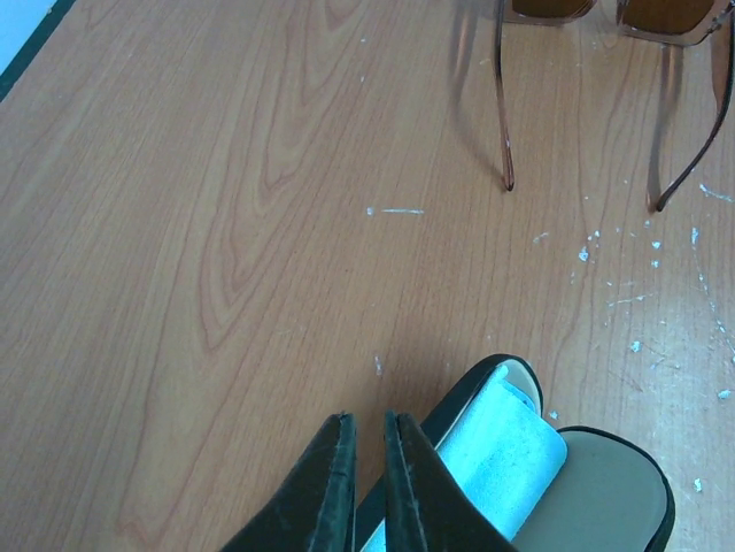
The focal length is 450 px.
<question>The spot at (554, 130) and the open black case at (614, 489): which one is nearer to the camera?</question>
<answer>The nearer one is the open black case at (614, 489).</answer>
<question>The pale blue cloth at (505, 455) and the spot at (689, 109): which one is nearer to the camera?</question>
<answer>The nearer one is the pale blue cloth at (505, 455).</answer>
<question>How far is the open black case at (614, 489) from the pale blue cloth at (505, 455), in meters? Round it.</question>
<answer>I get 0.04 meters.</answer>
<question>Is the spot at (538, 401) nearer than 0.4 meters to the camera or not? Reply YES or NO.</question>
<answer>YES</answer>
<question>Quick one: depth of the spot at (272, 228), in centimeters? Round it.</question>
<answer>26 centimeters.</answer>
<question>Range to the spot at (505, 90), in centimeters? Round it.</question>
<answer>Approximately 30 centimeters.</answer>
